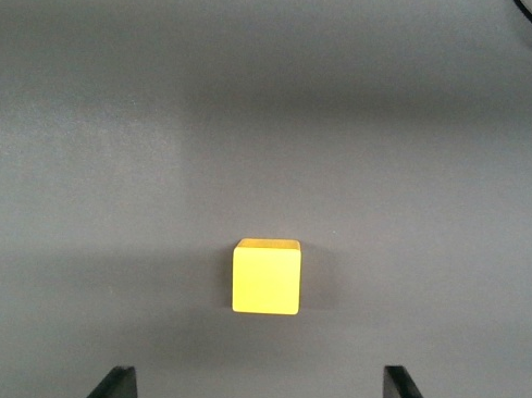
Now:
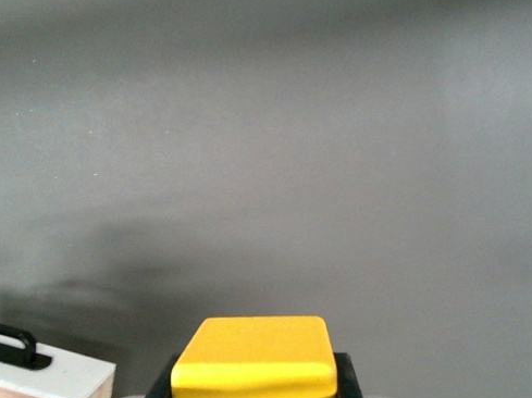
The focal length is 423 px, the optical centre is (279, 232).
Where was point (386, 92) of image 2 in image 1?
[108, 208]
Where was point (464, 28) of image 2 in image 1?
[215, 147]
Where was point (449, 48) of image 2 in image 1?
[195, 168]
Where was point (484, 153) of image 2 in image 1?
[228, 315]
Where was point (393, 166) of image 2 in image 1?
[107, 308]
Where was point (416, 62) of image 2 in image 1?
[150, 177]
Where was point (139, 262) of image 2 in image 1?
out of view
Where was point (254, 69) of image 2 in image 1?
out of view
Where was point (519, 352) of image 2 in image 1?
out of view
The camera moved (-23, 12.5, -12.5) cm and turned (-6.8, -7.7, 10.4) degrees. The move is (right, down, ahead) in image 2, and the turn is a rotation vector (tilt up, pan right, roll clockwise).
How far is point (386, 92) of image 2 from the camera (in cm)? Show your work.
Same point in image 1: (108, 208)
Lens distortion: small
With the camera's turn undone = (108, 208) rotated by (6.8, 7.7, -10.4) degrees = (164, 185)
Disparity in x = 164 - 386 = -222 px
Pixels from centre = 164 - 279 = -115 px
Depth = (focal length * move right - pixels from centre * move ahead) / disparity = (423 * (-23) - (-115) * (-12.5)) / (-222) = (-9729 - 1437.5) / (-222) = -11166.5 / (-222) = 50.3 cm
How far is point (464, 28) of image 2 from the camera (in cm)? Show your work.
Same point in image 1: (215, 147)
Lens distortion: small
With the camera's turn undone = (215, 147) rotated by (6.8, 7.7, -10.4) degrees = (252, 103)
Disparity in x = 252 - 464 = -212 px
Pixels from centre = 252 - 279 = -27 px
Depth = (focal length * move right - pixels from centre * move ahead) / disparity = (423 * (-23) - (-27) * (-12.5)) / (-212) = (-9729 - 337.5) / (-212) = -10066.5 / (-212) = 47.5 cm
